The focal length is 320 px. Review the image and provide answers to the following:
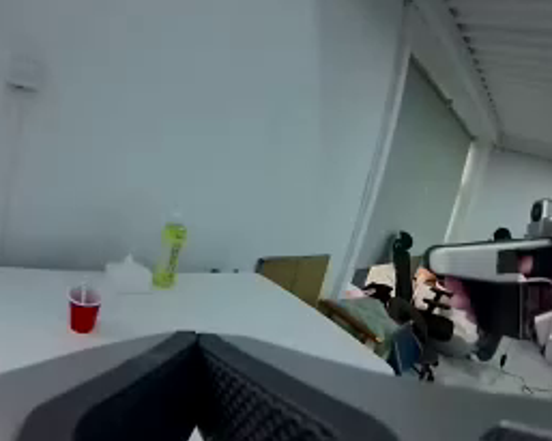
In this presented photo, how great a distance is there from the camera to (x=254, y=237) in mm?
1413

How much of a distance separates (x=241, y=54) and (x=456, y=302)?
1040mm

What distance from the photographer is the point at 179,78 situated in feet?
2.971

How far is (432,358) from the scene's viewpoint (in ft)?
8.454

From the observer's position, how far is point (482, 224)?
5.344 metres

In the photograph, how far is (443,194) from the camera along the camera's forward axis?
4633mm

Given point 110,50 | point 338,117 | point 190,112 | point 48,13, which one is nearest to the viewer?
point 48,13

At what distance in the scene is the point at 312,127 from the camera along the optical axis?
148.9 cm

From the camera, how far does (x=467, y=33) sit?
253.4 centimetres

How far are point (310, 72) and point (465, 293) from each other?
4.219 feet

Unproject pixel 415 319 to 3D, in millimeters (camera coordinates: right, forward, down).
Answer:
(1168, 2685, 819)

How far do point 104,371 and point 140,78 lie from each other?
0.926m

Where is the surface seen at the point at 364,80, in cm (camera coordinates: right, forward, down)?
(51.3, 173.2, -76.0)

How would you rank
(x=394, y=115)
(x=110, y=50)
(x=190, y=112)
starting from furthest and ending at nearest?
1. (x=394, y=115)
2. (x=190, y=112)
3. (x=110, y=50)

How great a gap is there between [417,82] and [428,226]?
2219 millimetres

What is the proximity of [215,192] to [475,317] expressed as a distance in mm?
978

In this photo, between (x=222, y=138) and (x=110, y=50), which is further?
(x=222, y=138)

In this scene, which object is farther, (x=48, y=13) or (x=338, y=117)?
(x=338, y=117)

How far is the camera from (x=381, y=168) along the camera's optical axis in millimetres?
2125

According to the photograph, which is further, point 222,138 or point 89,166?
point 222,138

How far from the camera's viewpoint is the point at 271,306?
94.5cm

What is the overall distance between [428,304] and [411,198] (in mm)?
1083

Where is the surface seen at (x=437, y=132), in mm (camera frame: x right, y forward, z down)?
(1882, 3623, -965)
